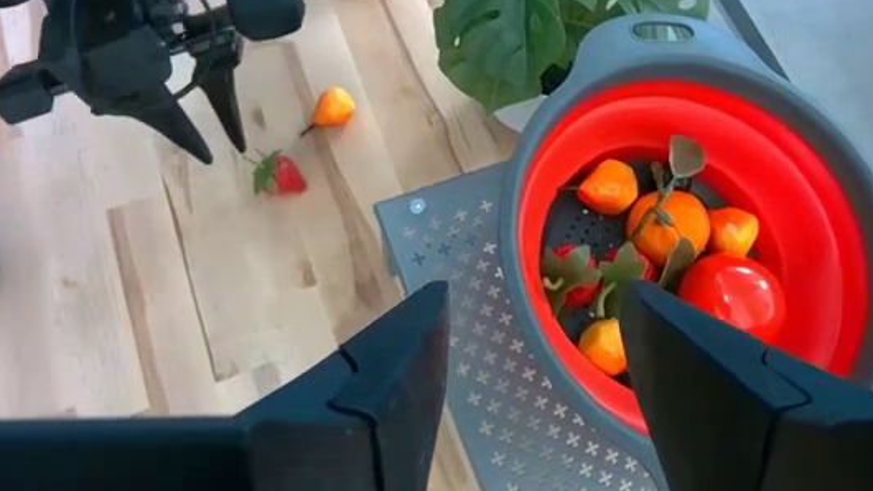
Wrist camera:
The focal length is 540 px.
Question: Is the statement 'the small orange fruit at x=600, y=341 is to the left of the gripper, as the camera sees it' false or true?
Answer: false

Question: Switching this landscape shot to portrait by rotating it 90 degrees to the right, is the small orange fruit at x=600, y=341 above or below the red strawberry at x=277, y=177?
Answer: below

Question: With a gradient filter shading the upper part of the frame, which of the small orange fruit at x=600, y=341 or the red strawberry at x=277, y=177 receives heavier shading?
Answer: the red strawberry

